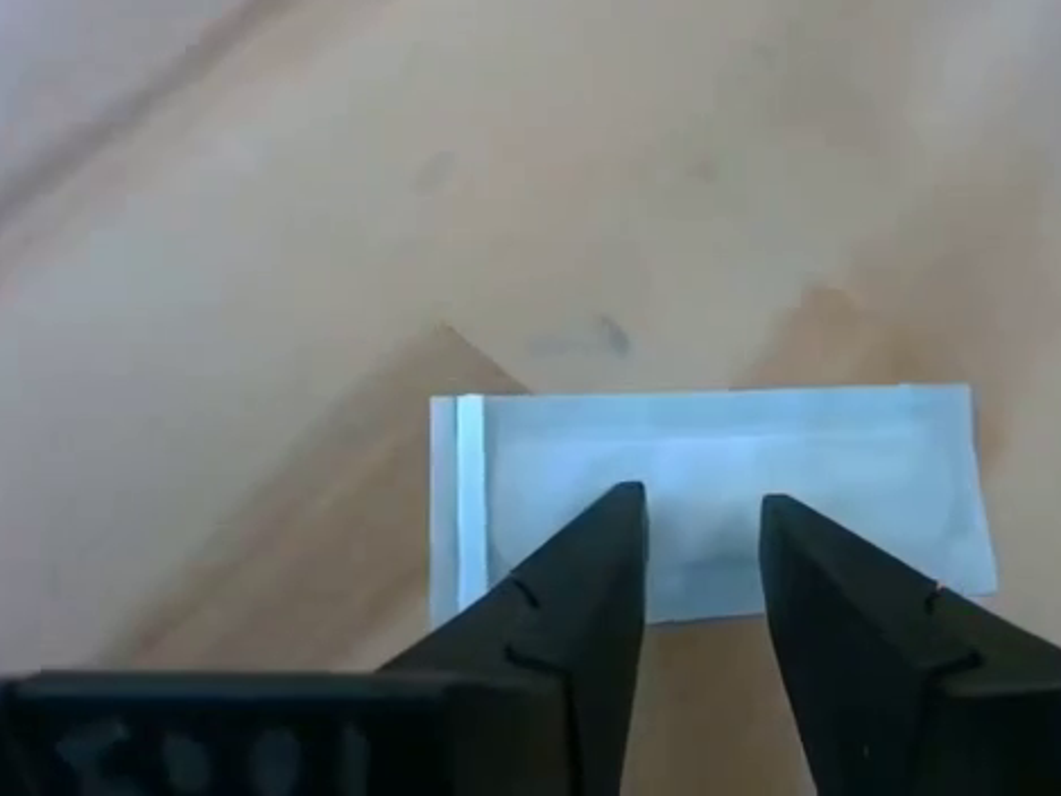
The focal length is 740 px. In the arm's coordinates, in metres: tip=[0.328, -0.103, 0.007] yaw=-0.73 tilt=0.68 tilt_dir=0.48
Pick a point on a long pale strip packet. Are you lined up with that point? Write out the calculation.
Long pale strip packet: at (804, 444)
Going straight down, the gripper lands at: (689, 524)
Gap right in the picture ≈ 0.019 m
Gap up in the picture ≈ 0.013 m
Picture right, in the arm's axes = (cos(yaw), sin(yaw)) = (cos(-0.73), sin(-0.73)) = (0.745, -0.667)
Picture up, in the arm's axes = (-sin(yaw), cos(yaw)) = (0.667, 0.745)
Move = gap right × picture right + gap up × picture up = 0.019 × (0.745, -0.667) + 0.013 × (0.667, 0.745) = (0.023, -0.003) m
Target = tip + move = (0.328, -0.103) + (0.023, -0.003) = (0.351, -0.106) m
Length of the move = √(0.023² + (-0.003)²) = 0.023 m
Lined up (within 0.02 m)? 0.023 ≥ 0.02, so no
